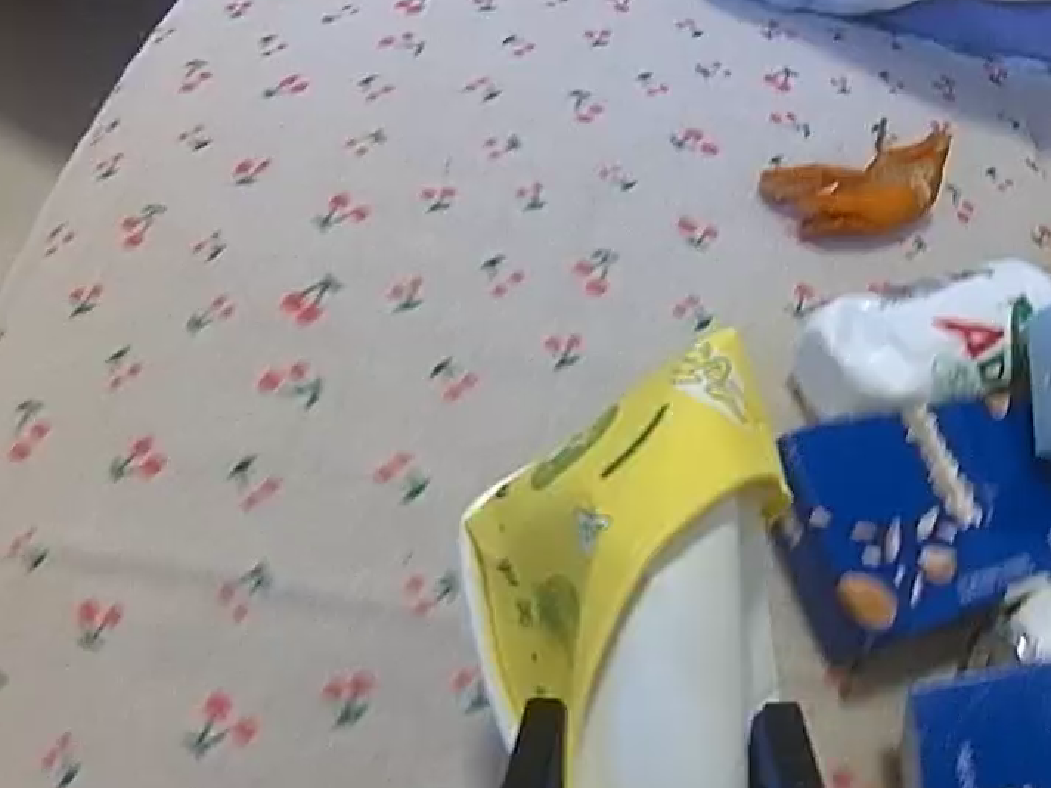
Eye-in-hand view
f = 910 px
Prompt: To centre the blue biscuit box at (921,512) in a zoomed-in view, which direction should the image itself be dragged, left or right?
Response: Left

Prompt: If the blue biscuit box at (921,512) were pushed a little toward the left edge of the frame, would it get farther from the centre?
Response: No

